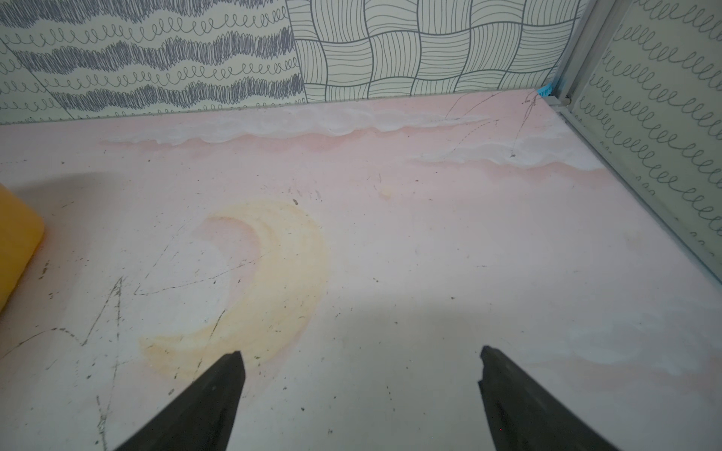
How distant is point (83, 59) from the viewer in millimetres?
371

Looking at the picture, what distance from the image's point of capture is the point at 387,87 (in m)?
0.396

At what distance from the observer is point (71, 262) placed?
224 mm

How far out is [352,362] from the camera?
159mm

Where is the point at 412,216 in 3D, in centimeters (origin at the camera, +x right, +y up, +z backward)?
(5.0, 0.3, -22.9)

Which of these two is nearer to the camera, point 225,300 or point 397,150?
point 225,300

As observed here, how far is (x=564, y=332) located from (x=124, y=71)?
600 mm

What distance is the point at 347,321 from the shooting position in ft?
0.573

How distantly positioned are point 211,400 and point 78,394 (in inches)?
6.46

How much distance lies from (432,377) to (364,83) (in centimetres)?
37.6

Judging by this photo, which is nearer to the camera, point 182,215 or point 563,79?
point 182,215

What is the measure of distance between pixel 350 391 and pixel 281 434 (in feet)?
0.139

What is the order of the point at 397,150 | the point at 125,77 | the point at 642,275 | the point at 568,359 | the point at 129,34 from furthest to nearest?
the point at 125,77 → the point at 129,34 → the point at 397,150 → the point at 642,275 → the point at 568,359

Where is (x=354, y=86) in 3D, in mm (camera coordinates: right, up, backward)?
(-3, 195, -396)

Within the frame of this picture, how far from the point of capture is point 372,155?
0.948 ft

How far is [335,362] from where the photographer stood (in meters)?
0.160

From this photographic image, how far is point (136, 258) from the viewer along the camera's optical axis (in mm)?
222
